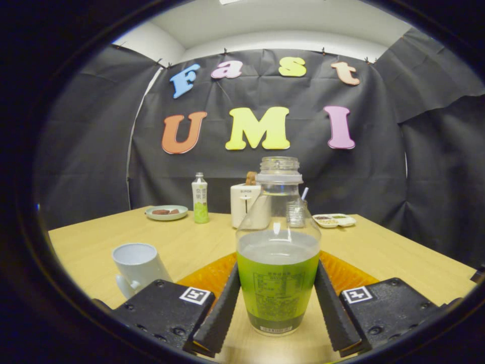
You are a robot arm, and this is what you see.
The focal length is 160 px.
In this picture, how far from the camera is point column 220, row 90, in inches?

Approximately 35.3 inches.

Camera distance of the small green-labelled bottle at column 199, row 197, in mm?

It's roughly 618 millimeters from the lens.

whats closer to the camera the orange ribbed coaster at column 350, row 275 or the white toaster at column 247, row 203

The orange ribbed coaster is the nearer one.

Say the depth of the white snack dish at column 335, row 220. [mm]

Maybe 530 millimeters.

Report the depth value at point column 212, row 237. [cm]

45.8 centimeters or so.

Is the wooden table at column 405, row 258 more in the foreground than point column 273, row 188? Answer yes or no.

no

